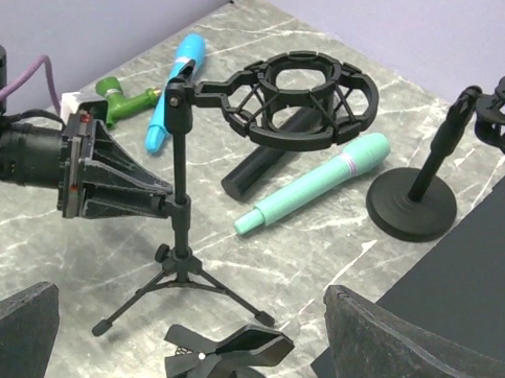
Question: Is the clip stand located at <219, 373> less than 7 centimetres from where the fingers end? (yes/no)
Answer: No.

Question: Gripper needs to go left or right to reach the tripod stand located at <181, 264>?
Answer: Left.

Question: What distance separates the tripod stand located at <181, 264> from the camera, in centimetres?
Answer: About 48.3 centimetres.

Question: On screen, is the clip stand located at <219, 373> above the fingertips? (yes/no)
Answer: No.

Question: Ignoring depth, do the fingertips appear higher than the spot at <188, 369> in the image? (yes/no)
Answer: Yes.

